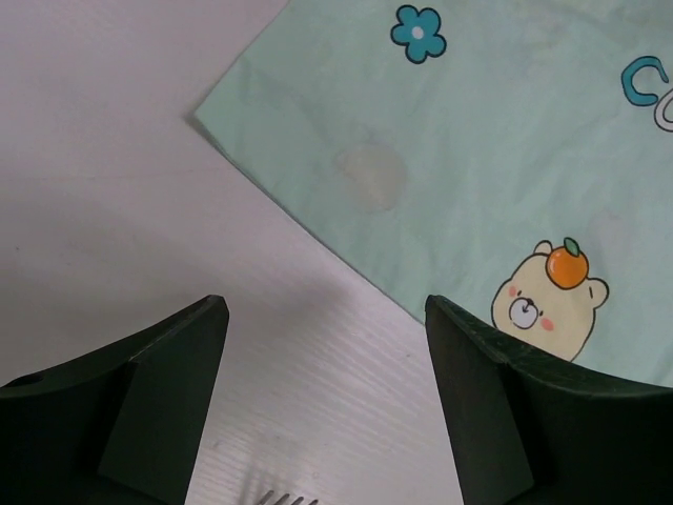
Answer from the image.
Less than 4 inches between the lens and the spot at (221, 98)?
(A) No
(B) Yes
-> A
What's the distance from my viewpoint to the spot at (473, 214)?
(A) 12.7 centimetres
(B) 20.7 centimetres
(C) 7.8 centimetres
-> B
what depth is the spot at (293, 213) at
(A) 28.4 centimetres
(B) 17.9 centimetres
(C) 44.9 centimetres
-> B
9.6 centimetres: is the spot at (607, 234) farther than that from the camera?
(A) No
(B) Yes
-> B
